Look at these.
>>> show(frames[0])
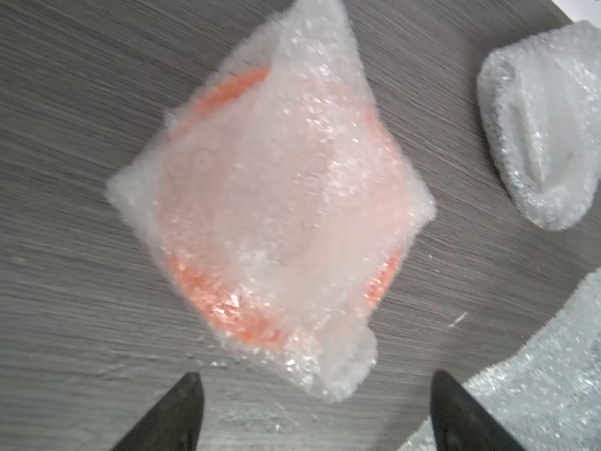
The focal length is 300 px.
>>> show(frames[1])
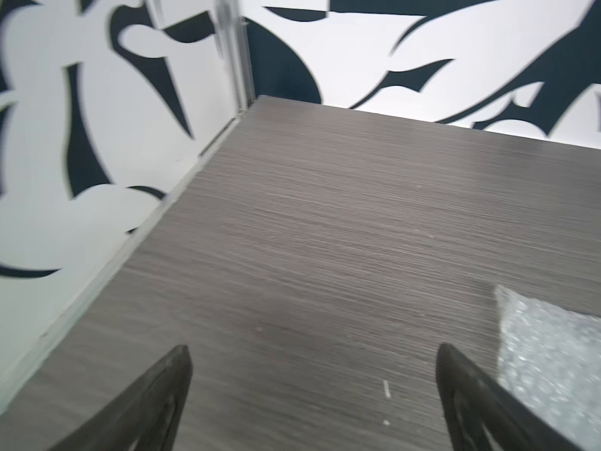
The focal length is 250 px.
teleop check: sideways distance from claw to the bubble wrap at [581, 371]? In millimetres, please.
Right 201 mm
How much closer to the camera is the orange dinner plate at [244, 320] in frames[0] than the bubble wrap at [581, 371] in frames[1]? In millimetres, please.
35 mm
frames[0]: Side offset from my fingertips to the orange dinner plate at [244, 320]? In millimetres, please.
Left 30 mm
